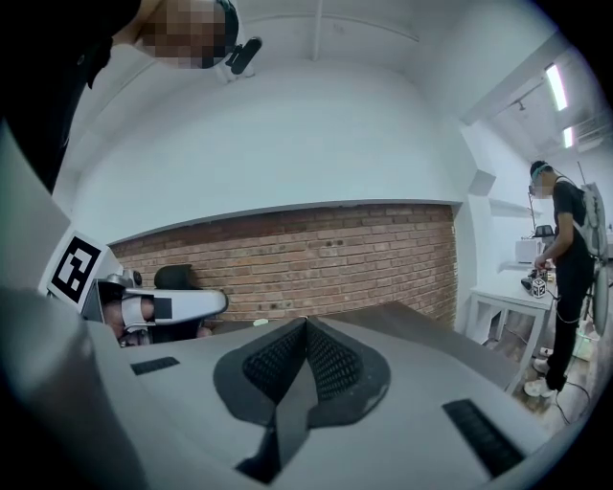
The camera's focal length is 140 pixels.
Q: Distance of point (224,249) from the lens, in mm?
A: Around 853 mm
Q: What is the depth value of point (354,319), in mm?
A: Around 730 mm
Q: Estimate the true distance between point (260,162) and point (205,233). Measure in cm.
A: Around 57.8 cm
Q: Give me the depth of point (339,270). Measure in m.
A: Around 0.860 m
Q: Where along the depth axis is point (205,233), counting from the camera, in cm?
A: Around 85.4 cm
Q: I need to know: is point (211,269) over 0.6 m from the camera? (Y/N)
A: Y
